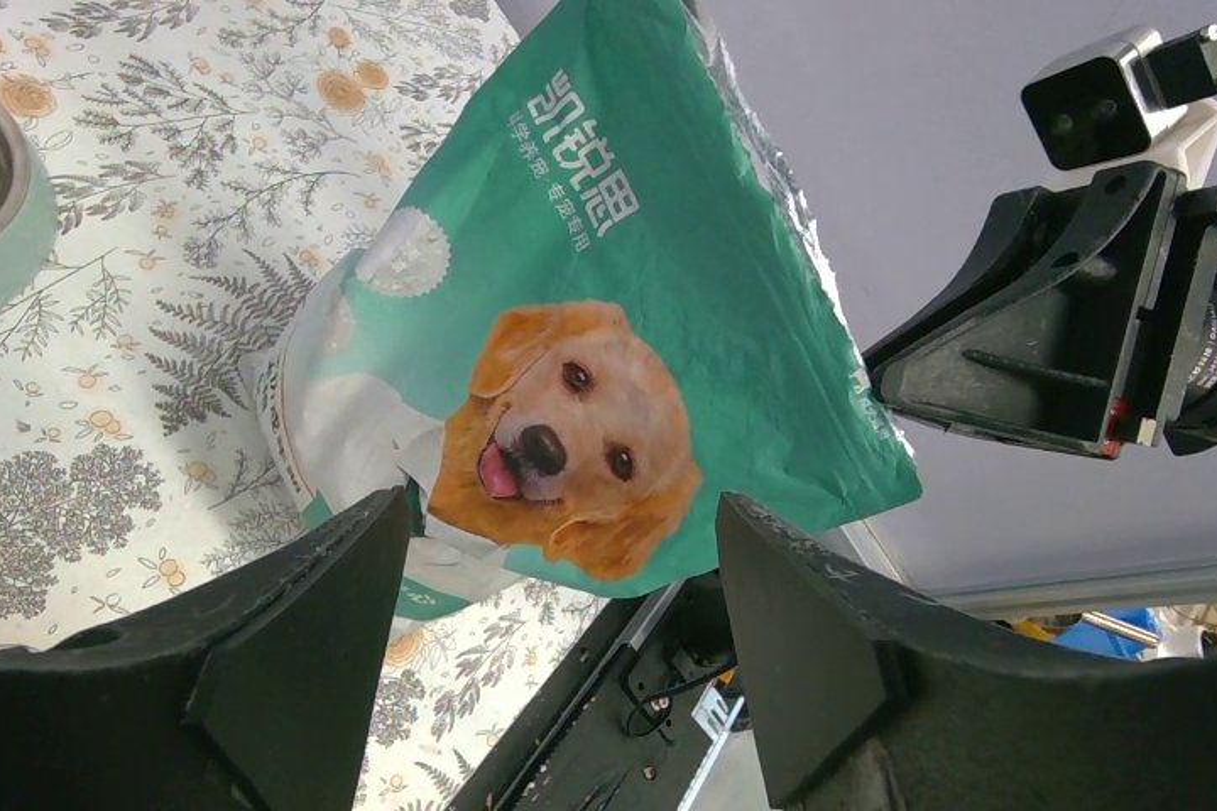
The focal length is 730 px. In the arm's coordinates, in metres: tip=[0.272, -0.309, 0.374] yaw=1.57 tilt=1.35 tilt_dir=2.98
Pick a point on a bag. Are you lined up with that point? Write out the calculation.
Bag: pixel (568, 362)
Spot straight below the gripper: (192, 653)
Offset right in the picture ≈ 0.066 m
Offset up in the picture ≈ 0.092 m
Picture right, in the arm's axes = (cos(yaw), sin(yaw)) = (cos(1.57), sin(1.57)) = (0.001, 1.000)
Picture up, in the arm's axes = (-sin(yaw), cos(yaw)) = (-1.000, 0.001)
Move = offset right · picture right + offset up · picture up = 0.066 · (0.001, 1.000) + 0.092 · (-1.000, 0.001) = (-0.092, 0.066) m
Target = tip + move = (0.272, -0.309) + (-0.092, 0.066) = (0.180, -0.243) m
Distance to move = √((-0.092)² + 0.066²) = 0.113 m
Lined up (within 0.02 m)? 0.113 ≥ 0.02, so no
